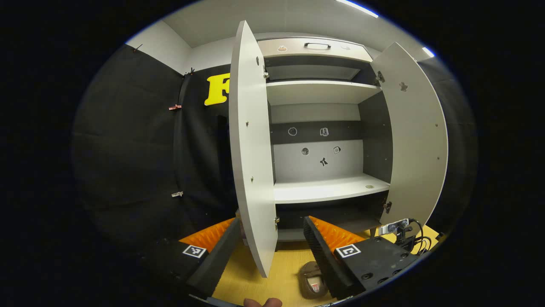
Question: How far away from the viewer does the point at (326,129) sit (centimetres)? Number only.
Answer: 66.8

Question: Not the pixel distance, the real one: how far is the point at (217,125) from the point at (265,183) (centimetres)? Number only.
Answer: 75.8

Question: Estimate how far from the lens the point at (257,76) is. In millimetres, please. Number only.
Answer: 303

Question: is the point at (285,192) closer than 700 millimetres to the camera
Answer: yes

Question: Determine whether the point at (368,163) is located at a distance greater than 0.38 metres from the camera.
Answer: yes

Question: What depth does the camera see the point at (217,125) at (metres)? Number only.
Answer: 0.903

